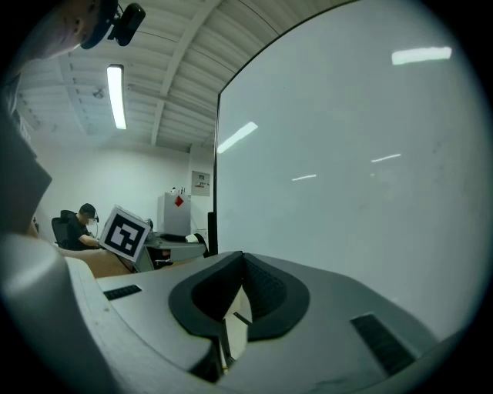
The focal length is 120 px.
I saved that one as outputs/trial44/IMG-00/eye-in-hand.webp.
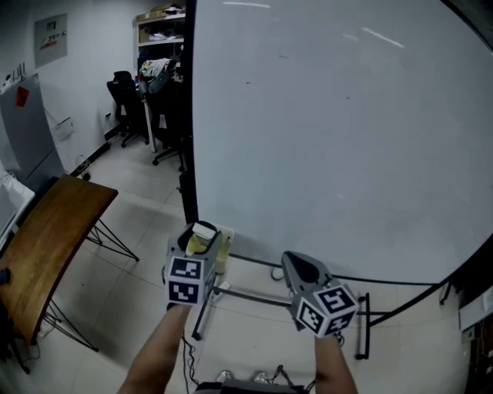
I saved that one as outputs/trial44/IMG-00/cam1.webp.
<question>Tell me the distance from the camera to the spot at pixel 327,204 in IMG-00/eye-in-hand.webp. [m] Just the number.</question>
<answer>0.14</answer>
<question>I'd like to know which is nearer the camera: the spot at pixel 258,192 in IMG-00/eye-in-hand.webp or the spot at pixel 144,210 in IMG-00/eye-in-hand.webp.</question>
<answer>spot at pixel 258,192 in IMG-00/eye-in-hand.webp</answer>
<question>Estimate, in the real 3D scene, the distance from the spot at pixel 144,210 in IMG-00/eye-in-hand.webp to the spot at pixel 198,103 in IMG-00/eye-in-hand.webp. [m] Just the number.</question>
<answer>2.03</answer>
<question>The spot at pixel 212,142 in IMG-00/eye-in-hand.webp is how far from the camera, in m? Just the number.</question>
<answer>2.34</answer>
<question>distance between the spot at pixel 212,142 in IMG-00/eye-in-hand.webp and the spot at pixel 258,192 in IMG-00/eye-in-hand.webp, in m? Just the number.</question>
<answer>2.51</answer>
